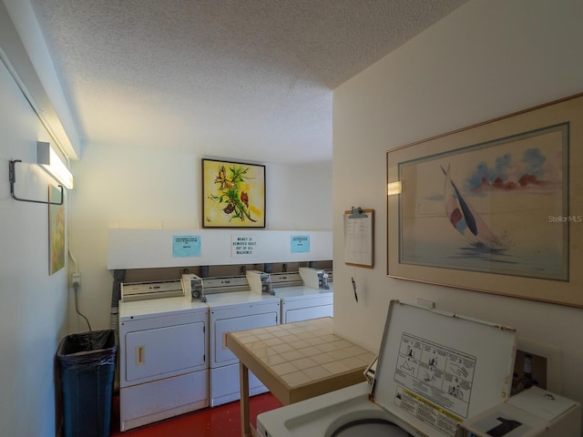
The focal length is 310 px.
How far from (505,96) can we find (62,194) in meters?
2.95

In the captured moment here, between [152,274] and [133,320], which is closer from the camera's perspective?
[133,320]

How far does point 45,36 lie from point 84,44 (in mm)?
147

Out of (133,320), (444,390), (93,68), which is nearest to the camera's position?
(444,390)

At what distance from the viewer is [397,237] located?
4.90 feet

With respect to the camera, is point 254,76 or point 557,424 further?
point 254,76

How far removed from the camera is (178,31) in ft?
4.51

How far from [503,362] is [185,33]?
5.69ft

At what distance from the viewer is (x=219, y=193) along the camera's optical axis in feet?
11.9

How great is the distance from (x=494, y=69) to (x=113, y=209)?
3.30 meters

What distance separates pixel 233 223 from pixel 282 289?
967 mm

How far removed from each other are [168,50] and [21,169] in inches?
34.5

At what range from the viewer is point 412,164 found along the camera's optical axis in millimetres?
1430

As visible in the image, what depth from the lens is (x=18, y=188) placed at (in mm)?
1421

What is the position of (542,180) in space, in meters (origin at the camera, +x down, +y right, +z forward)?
(-0.12, 0.79, 0.98)

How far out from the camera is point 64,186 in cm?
256

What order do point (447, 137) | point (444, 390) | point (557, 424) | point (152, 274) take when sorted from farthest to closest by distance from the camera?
point (152, 274) → point (447, 137) → point (444, 390) → point (557, 424)

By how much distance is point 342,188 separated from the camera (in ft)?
6.27

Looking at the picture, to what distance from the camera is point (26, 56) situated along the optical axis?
1.22 metres

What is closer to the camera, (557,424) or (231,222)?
(557,424)

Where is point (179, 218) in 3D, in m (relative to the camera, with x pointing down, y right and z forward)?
(-0.01, -1.24, 3.47)

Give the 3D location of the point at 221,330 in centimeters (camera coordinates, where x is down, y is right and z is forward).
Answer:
(100, -63, 281)

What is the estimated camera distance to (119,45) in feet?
4.83
